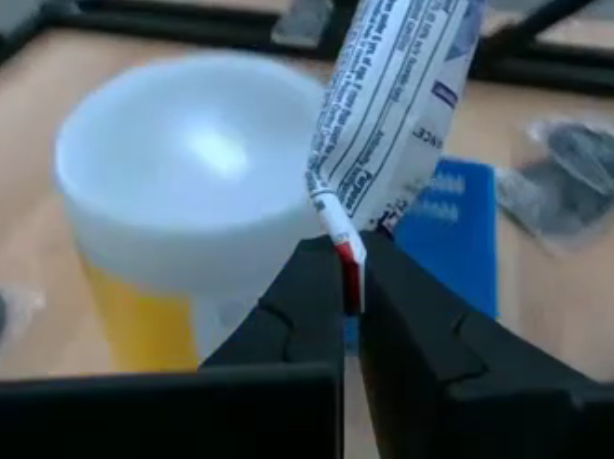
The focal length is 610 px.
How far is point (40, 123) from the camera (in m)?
0.58
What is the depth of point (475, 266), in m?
0.39
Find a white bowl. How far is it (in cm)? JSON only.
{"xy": [185, 140], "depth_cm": 20.8}
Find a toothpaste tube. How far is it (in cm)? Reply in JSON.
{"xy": [404, 60], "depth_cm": 10.7}
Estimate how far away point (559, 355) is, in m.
0.38
